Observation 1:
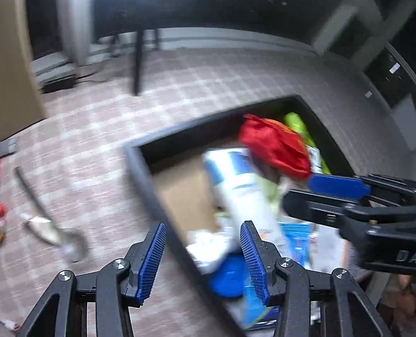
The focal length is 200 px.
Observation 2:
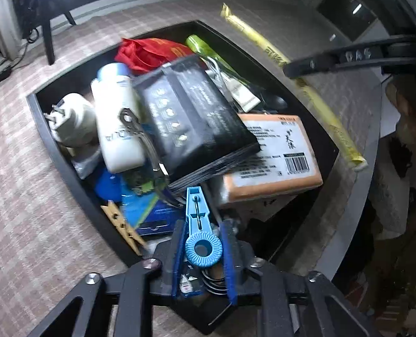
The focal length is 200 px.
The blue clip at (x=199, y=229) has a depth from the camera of 10.6 cm.
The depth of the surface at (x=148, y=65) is 19.9 cm.
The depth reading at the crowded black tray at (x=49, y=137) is 15.0 cm.
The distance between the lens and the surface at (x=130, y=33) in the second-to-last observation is 33.6 cm.
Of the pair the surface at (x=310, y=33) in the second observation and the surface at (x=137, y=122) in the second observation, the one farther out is the surface at (x=310, y=33) in the second observation.
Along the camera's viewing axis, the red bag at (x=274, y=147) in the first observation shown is 20.5 cm out.
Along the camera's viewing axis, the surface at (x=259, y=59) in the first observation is 46.6 cm out.
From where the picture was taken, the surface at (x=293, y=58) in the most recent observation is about 42.1 cm away.
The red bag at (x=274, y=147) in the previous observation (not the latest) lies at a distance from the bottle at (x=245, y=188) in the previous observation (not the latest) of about 5.6 cm.
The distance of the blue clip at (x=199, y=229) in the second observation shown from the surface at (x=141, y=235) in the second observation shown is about 9.1 cm.
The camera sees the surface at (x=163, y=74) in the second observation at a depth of 18.4 cm.
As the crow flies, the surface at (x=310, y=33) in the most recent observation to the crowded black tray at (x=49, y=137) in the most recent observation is 91.0 cm.
